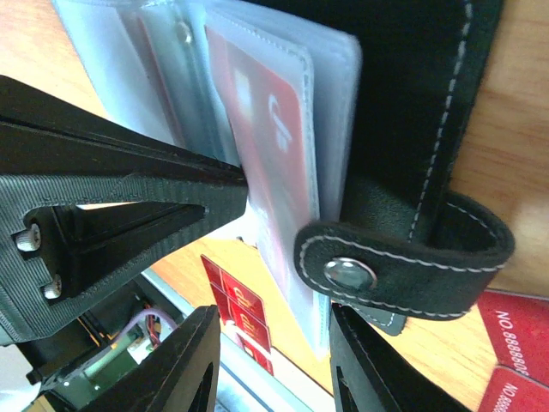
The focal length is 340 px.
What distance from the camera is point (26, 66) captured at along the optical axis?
246 millimetres

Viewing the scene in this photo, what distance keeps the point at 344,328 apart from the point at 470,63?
0.06 metres

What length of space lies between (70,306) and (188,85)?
2.97 inches

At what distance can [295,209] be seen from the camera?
0.260ft

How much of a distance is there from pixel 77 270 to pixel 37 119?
0.05 meters

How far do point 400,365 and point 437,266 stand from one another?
0.75 inches

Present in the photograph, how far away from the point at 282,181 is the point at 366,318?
6.6 centimetres

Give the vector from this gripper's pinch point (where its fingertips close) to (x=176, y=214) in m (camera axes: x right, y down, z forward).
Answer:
(-0.033, -0.030, 0.020)

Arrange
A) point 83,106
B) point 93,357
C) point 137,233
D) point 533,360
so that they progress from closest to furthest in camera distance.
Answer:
point 533,360, point 137,233, point 83,106, point 93,357

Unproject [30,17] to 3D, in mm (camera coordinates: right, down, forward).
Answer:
(-134, -103, 185)

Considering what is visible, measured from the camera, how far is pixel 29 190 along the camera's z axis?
7.3cm

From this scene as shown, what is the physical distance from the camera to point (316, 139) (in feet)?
0.21

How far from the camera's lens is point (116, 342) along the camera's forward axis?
40.5 centimetres

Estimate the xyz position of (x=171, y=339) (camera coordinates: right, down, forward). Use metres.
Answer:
(-0.021, 0.029, 0.071)

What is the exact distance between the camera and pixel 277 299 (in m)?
0.17

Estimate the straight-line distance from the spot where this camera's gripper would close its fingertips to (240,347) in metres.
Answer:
0.21

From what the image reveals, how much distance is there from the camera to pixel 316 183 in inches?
2.66

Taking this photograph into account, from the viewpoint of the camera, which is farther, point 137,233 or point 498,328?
point 137,233

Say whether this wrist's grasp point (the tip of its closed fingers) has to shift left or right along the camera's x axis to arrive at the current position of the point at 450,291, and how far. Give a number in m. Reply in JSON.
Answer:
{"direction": "right", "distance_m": 0.033}

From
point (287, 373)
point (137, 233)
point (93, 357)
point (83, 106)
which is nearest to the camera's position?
point (137, 233)

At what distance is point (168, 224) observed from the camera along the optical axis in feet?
0.37

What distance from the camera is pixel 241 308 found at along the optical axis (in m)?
0.22

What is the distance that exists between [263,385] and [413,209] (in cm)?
29.1

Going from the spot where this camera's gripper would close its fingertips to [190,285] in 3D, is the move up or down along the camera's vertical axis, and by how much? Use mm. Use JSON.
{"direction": "down", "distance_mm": 35}

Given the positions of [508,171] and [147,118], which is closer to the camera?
[508,171]

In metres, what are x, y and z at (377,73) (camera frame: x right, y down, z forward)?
(0.019, -0.024, 0.062)
